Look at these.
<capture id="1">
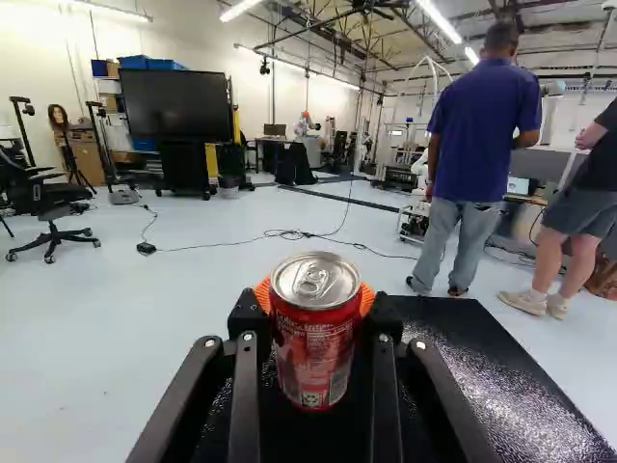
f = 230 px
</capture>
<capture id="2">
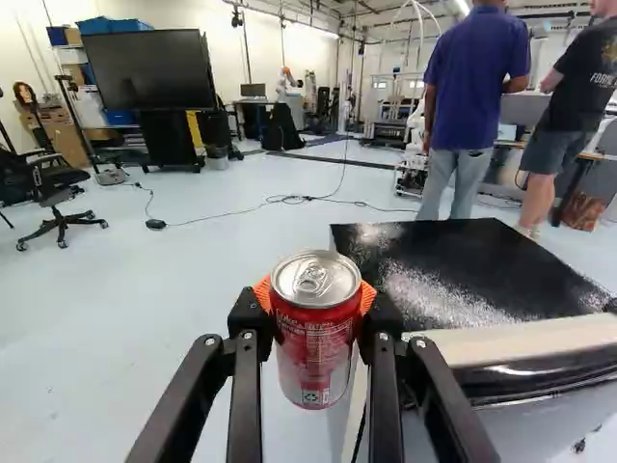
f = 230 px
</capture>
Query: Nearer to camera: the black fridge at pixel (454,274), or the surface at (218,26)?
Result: the black fridge at pixel (454,274)
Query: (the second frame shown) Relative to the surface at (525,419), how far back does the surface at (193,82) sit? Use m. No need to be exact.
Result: 2.8 meters
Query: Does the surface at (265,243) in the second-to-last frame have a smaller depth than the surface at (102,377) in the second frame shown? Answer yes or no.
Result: no
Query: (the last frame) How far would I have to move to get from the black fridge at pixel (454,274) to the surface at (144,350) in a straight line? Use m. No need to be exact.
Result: 1.4 meters
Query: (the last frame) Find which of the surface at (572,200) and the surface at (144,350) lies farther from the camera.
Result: the surface at (572,200)
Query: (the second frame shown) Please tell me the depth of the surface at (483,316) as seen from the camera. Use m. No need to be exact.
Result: 0.4 meters
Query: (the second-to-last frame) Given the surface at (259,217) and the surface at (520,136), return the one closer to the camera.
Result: the surface at (520,136)
